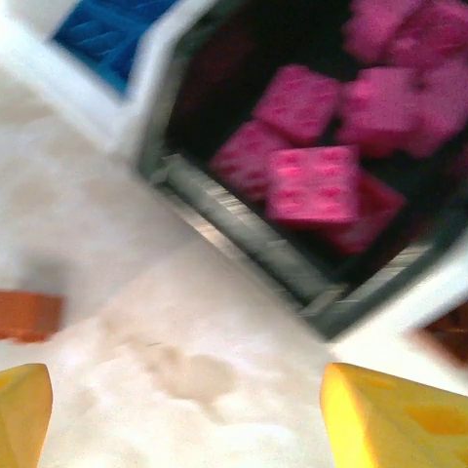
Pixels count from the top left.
- With pixel x growing to the right, is the gripper's x-coordinate larger or smaller than the orange-brown lego at pixel (22,316)'s in the camera image?
A. larger
B. smaller
- A
- With respect to the orange-brown lego at pixel (22,316), does a leftward slide of the gripper in the camera image move it toward it or away from it?
A. toward it
B. away from it
- A
- For a loop over y counting down from height-1 in top-left-origin pixel coordinates, which is reached first, the orange-brown lego at pixel (22,316) or the pink brick at pixel (297,102)?
A. the orange-brown lego
B. the pink brick
- A
- If the robot must leave behind whichever item appears nearer the top of the photo, which of the orange-brown lego at pixel (22,316) or the pink brick at pixel (297,102) does it take?
A. the orange-brown lego
B. the pink brick
- A
- Suppose a toss meant for the pink lego at pixel (455,88) hit the pink brick at pixel (297,102) instead. Did it go wide to the left or right of the target, as seen by the camera?
A. left
B. right
- A
- If you're looking at the pink lego at pixel (455,88) in the image and want to look at the pink brick at pixel (297,102) next, which way do you shift your gaze, right or left?
A. left
B. right
- A
